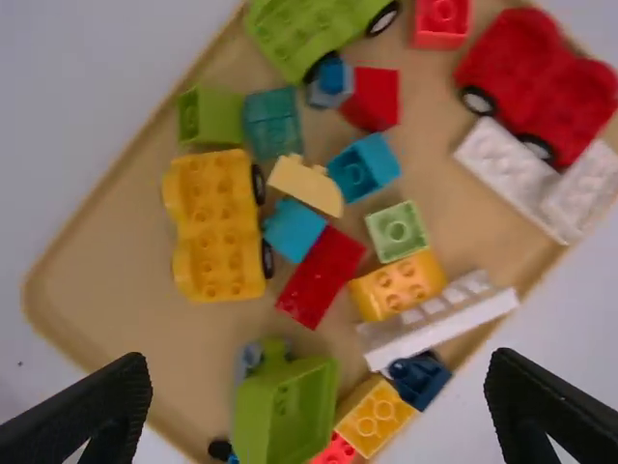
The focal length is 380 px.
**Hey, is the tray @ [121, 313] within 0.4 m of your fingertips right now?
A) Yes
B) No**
A

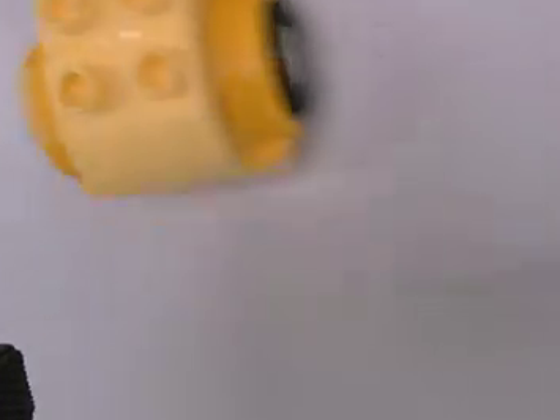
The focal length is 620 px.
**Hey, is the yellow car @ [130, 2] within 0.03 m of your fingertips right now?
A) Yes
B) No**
B

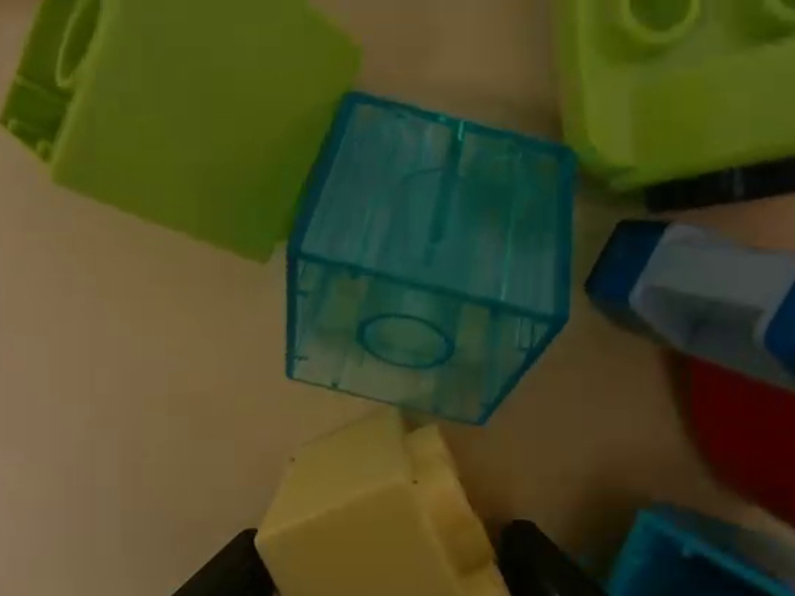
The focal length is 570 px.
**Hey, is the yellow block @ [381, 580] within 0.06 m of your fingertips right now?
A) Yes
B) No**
A

